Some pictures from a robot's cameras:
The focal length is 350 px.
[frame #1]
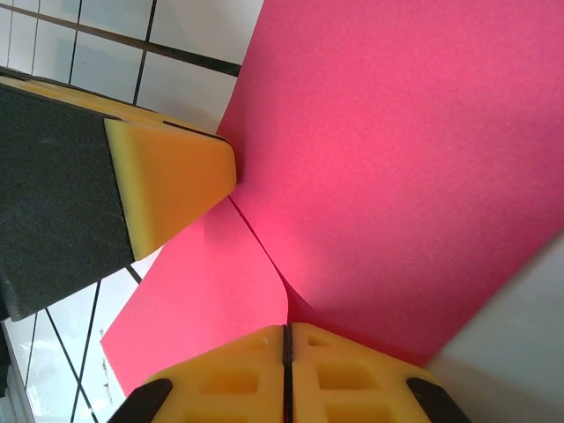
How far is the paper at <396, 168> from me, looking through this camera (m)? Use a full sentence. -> The range from the camera to the paper at <396, 168> is 0.079 m.
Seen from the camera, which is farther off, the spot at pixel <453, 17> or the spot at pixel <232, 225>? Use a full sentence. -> From the camera's viewpoint, the farther of the spot at pixel <453, 17> and the spot at pixel <232, 225> is the spot at pixel <232, 225>.
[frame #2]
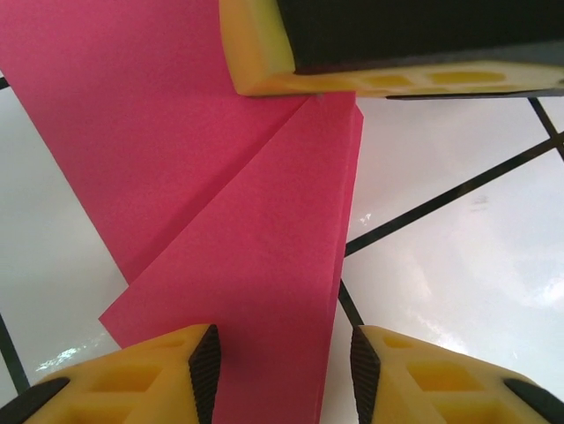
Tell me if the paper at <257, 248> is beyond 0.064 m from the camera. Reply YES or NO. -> YES
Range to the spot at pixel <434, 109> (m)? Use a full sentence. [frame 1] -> From where the picture was taken, the spot at pixel <434, 109> is about 0.073 m away.
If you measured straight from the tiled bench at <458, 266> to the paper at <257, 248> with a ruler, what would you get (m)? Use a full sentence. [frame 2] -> The tiled bench at <458, 266> and the paper at <257, 248> are 0.071 m apart.
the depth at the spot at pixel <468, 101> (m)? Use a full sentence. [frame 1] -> In camera coordinates, the spot at pixel <468, 101> has a depth of 0.069 m.
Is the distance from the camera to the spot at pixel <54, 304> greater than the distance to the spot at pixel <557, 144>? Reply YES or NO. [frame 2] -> NO
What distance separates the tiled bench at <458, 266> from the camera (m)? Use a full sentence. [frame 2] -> Looking through the camera, the tiled bench at <458, 266> is about 0.121 m away.
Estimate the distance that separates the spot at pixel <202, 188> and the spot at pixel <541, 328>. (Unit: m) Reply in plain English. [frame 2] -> Straight-line distance, the spot at pixel <202, 188> to the spot at pixel <541, 328>: 0.127 m.
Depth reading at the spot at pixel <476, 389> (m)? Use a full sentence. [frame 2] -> The range from the camera to the spot at pixel <476, 389> is 0.062 m.
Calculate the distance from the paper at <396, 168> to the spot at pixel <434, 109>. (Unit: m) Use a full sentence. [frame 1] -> The direct distance between the paper at <396, 168> and the spot at pixel <434, 109> works out to 0.014 m.
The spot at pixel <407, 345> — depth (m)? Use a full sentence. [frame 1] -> The spot at pixel <407, 345> is at a depth of 0.077 m.
